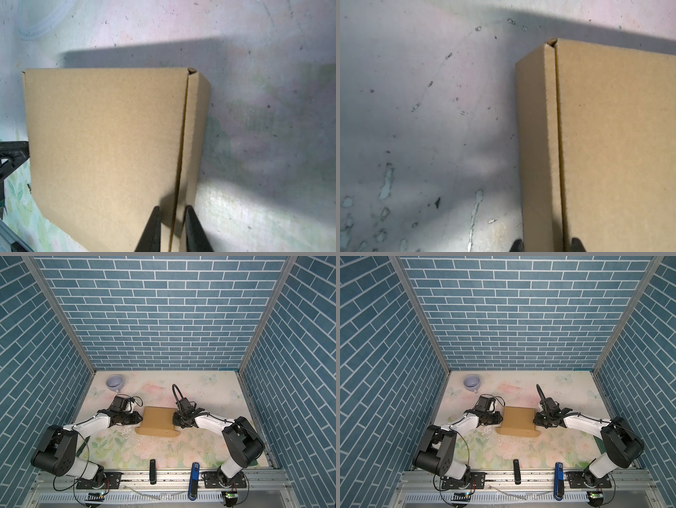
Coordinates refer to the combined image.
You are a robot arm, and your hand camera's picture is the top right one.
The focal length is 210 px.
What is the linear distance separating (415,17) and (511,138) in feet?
0.258

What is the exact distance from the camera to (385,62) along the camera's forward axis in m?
0.115

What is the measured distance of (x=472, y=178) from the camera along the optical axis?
12.7 cm

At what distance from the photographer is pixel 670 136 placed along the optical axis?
122 mm

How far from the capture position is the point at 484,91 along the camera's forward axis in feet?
0.422

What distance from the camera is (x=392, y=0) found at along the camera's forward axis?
4.55 inches

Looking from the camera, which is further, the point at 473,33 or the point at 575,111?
the point at 473,33

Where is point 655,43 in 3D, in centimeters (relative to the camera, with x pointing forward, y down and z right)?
(17.4, -7.1, 13.8)

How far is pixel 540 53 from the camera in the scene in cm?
9.9

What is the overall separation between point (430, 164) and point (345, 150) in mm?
36

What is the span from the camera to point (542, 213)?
0.346 ft

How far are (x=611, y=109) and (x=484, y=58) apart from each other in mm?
78

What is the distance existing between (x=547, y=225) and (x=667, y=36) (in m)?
0.200

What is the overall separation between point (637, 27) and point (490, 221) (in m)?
0.185

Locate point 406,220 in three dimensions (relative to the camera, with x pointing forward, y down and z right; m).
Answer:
(0.119, 0.045, -0.050)

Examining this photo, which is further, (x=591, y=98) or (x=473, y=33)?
(x=473, y=33)

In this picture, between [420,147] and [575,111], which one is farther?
[420,147]

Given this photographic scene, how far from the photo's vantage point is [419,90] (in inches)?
4.70

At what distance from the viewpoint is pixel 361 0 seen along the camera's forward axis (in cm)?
11.2

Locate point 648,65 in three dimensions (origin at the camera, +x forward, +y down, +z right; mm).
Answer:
(115, -34, 86)

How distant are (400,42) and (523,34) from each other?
6.7 cm
